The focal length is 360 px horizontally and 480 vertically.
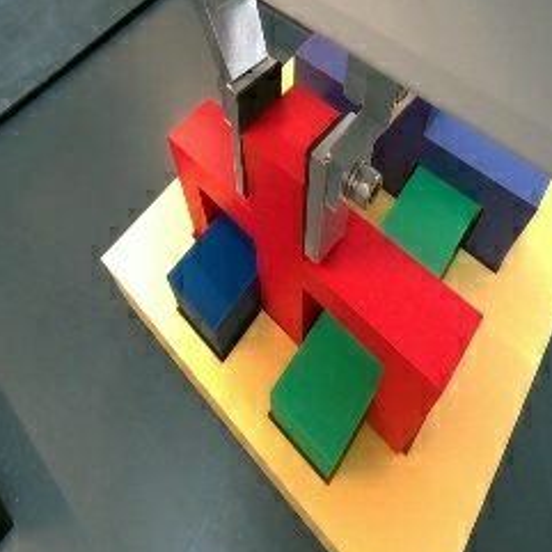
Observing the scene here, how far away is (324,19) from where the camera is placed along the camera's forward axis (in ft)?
0.255

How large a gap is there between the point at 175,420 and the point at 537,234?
0.812 feet

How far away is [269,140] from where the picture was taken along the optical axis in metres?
0.140

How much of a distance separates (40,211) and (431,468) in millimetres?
335

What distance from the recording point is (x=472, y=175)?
0.192 metres

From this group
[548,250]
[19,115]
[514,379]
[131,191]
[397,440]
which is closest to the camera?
[397,440]

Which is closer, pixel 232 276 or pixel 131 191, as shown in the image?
pixel 232 276

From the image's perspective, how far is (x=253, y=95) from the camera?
13.8cm

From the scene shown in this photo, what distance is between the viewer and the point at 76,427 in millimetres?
239

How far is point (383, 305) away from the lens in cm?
14.4

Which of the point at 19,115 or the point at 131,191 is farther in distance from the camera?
the point at 19,115

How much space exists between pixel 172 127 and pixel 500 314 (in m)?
0.295

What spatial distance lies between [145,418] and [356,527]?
0.148m

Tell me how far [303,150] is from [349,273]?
0.043 meters

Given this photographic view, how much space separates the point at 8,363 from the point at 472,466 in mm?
307

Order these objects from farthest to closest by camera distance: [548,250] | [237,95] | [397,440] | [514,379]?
[548,250]
[514,379]
[397,440]
[237,95]

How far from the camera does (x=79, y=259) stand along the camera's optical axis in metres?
0.290

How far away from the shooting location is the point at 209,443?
9.16 inches

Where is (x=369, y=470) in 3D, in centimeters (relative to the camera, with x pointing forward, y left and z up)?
(17.4, -4.6, -7.1)

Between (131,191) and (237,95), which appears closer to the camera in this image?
(237,95)

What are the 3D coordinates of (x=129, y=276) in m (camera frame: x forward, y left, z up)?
(0.220, 0.091, 0.000)

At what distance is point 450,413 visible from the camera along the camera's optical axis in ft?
0.601

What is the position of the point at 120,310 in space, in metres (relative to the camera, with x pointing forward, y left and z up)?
(0.271, 0.120, -0.020)
